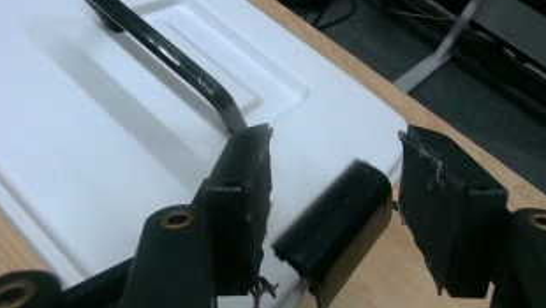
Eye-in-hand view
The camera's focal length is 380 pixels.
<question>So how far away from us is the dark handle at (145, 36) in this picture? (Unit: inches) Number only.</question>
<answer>6.1</answer>
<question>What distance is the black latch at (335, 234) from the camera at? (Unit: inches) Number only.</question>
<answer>6.4</answer>
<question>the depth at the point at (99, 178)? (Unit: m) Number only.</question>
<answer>0.155</answer>
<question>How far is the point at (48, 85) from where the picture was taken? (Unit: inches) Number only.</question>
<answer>6.9</answer>
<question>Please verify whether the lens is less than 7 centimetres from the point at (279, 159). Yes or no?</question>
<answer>No.</answer>
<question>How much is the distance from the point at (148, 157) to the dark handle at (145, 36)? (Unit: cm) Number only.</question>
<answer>5.0</answer>
